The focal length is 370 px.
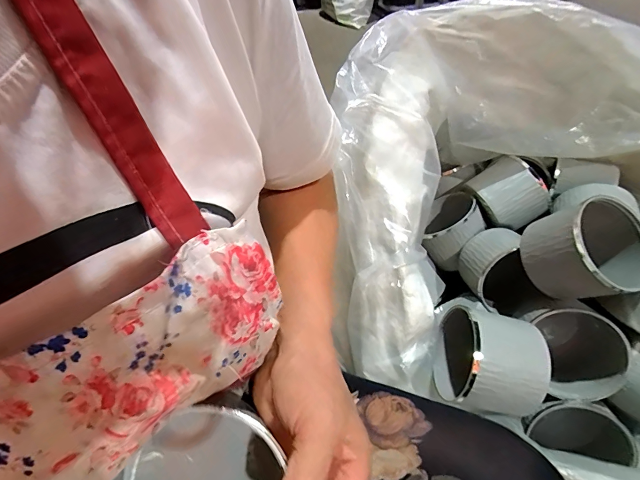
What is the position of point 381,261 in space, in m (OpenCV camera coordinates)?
(0.070, 0.025, 0.431)

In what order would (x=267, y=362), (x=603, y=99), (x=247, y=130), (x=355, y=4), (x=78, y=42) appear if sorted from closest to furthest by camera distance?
(x=78, y=42) < (x=247, y=130) < (x=267, y=362) < (x=603, y=99) < (x=355, y=4)

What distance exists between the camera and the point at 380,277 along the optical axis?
42.3cm

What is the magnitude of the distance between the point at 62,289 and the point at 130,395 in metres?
0.05

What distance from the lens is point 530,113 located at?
22.64 inches

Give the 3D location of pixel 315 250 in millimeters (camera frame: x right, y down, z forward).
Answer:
(-4, 8, 306)

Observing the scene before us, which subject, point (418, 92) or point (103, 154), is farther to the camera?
point (418, 92)

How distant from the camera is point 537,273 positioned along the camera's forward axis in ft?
1.49

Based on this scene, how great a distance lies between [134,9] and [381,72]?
0.36m

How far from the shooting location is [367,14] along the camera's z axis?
7.484 ft

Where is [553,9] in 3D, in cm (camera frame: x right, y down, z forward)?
(26.8, -26.5, 43.3)

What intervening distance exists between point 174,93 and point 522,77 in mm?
564

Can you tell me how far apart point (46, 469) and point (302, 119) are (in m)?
0.24

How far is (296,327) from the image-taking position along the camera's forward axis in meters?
0.25

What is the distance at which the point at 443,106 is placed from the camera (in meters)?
0.49

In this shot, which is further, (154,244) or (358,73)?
(358,73)

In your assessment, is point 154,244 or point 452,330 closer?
point 154,244

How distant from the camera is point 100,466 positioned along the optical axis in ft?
0.46

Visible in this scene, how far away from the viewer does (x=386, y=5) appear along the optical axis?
7.894 feet

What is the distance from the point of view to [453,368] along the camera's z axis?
0.46 metres

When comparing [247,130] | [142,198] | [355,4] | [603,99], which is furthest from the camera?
[355,4]

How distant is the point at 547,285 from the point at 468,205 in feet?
0.58

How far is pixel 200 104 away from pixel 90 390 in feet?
0.41
